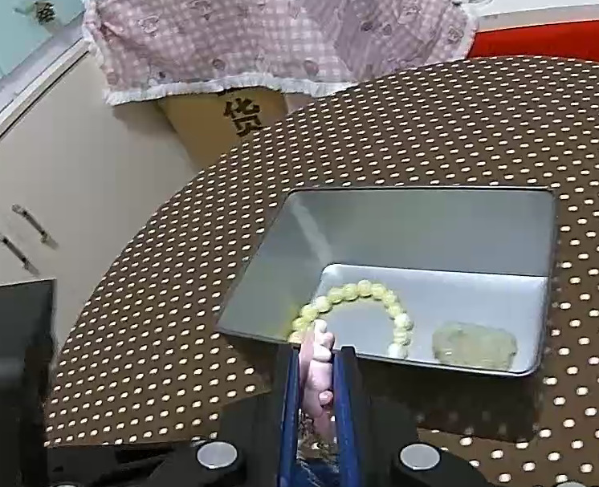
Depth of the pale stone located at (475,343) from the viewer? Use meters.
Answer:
0.225 meters from the camera.
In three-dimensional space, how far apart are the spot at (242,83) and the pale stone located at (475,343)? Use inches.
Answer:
Just about 35.4 inches.
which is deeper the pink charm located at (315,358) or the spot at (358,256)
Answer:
That's the spot at (358,256).
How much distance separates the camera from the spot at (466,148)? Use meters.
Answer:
The camera is 0.338 meters from the spot at (466,148).
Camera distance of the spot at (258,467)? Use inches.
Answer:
Its depth is about 3.1 inches.
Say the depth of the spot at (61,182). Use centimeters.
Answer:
It's roughly 93.7 centimeters from the lens.
